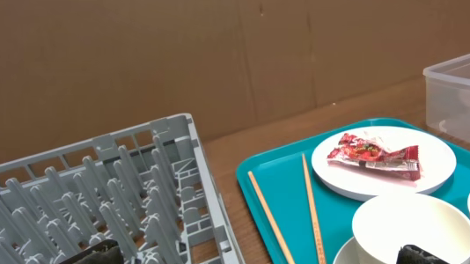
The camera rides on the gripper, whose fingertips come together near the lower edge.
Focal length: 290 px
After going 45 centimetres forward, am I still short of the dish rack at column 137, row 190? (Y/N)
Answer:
N
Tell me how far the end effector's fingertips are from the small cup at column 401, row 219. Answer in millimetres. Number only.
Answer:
163
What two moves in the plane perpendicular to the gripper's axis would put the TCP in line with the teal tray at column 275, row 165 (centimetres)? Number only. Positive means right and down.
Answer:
2.5, 15.2
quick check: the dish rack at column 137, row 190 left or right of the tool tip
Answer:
left
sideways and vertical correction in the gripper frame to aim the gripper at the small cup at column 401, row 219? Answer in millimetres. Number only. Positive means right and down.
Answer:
108, 67
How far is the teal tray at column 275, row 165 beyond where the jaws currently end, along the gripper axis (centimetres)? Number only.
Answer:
34.5
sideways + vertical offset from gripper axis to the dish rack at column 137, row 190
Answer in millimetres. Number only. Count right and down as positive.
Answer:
-194, 177
